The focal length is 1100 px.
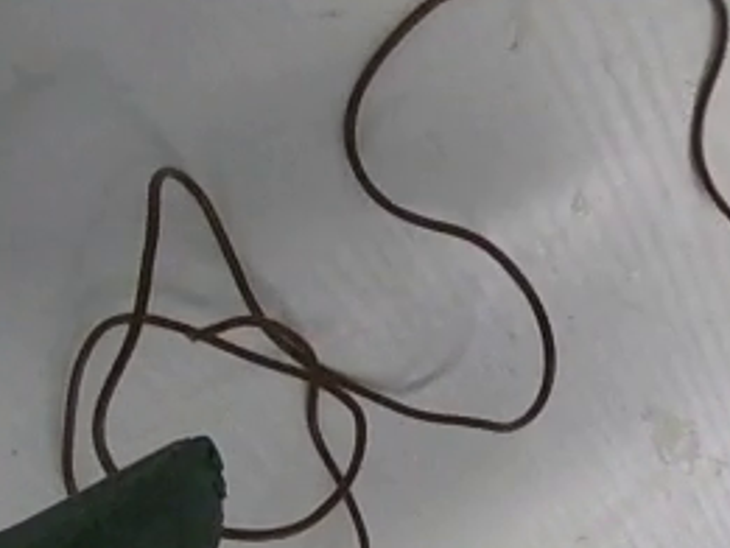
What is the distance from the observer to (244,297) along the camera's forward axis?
0.665 feet

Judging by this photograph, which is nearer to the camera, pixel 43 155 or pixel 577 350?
pixel 43 155

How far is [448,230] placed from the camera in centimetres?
20.1

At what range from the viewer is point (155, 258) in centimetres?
19.8

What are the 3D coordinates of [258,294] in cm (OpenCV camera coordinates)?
(-1.9, 0.4, 20.3)

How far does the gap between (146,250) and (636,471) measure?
107 mm

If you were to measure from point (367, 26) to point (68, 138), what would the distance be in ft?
0.169

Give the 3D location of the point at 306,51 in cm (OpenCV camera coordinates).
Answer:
(-0.9, -3.6, 18.7)

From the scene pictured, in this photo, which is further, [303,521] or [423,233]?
[303,521]

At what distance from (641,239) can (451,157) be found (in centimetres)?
4.0

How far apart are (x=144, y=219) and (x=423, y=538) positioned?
85 mm

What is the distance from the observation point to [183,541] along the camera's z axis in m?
0.138

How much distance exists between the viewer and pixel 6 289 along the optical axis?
0.198m

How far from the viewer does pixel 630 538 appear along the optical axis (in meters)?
0.231

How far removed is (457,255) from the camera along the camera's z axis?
0.203 metres

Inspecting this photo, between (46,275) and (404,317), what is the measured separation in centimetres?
6.2

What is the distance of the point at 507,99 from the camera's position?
0.193m

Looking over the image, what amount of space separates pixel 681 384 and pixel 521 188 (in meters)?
0.055

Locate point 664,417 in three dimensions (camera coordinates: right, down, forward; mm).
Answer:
(61, 30, 220)

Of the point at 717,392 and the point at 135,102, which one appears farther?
the point at 717,392

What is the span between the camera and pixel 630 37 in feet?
0.624
